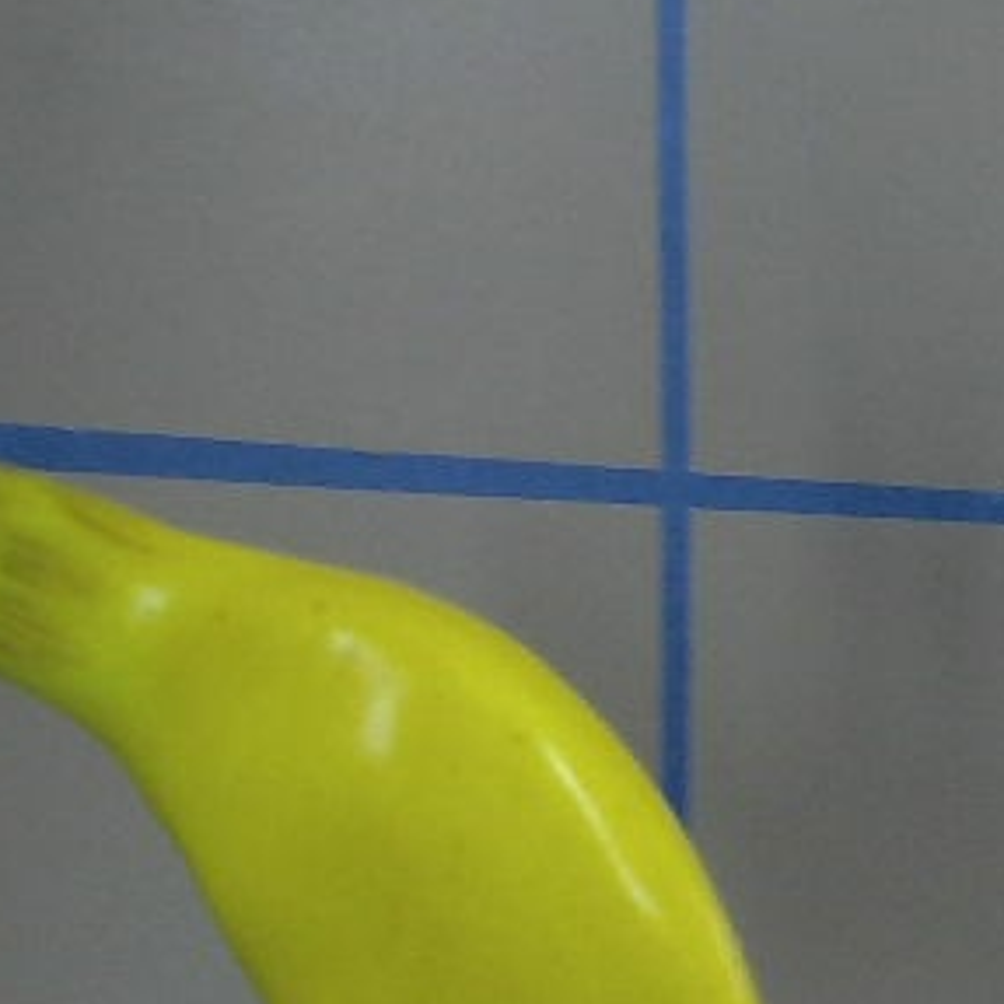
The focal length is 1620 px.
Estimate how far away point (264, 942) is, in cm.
13.5
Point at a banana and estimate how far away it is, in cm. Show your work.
Location: (470, 911)
Edges: (234, 947), (564, 682)
Size in pixels = √((564 − 234)² + (947 − 682)²) = 423 px
Actual size ≈ 3.6 cm
Depth = focal length × actual size ÷ size in pixels = 1620 × 3.6 ÷ 423 = 13.8 cm
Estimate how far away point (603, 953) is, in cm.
12.9
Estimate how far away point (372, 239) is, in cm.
41.3
